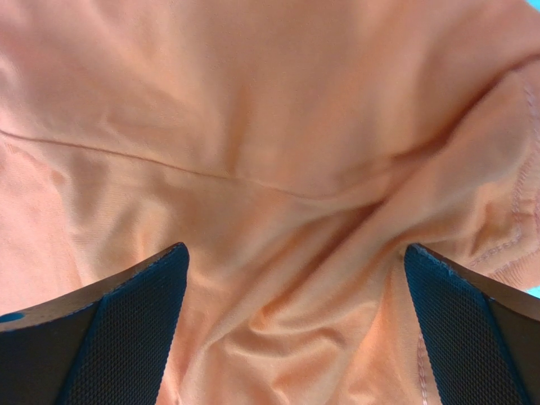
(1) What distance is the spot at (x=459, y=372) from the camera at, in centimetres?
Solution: 9.4 centimeters
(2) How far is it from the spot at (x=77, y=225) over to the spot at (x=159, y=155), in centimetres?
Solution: 4.6 centimeters
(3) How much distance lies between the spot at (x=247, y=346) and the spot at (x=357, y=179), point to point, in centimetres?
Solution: 9.3 centimeters
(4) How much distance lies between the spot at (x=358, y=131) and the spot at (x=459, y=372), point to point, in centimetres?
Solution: 8.3 centimeters
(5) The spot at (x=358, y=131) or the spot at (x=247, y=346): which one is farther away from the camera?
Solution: the spot at (x=247, y=346)
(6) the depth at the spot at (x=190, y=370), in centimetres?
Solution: 17.4 centimeters
